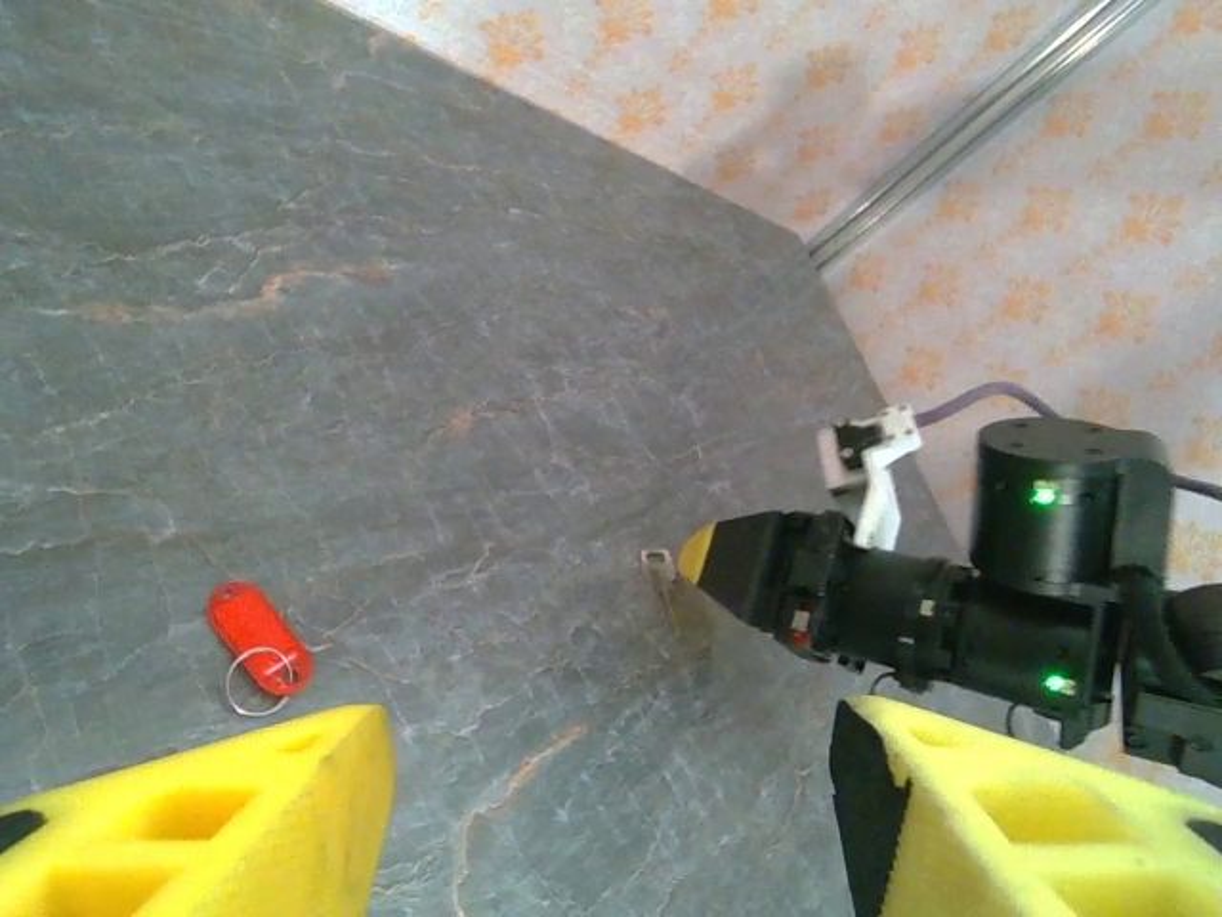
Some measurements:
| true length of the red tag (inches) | 1.9 |
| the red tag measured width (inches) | 0.9 |
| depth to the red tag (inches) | 11.0 |
